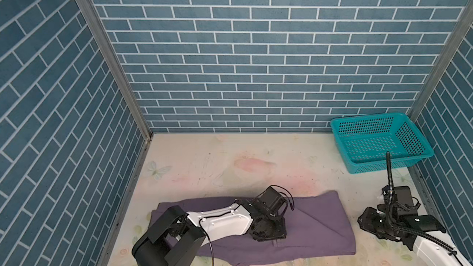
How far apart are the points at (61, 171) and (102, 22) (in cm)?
50.2
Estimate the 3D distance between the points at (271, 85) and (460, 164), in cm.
72.8
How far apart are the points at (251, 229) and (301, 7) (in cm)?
68.9
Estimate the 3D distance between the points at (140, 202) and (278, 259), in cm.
56.0
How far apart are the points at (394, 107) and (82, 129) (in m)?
1.178
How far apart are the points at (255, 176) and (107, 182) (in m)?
0.543
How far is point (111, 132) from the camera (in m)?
0.988
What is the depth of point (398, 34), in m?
0.922
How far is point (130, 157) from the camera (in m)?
1.133
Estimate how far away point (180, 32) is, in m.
0.909
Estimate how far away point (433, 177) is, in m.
1.065
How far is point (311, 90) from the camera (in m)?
1.094
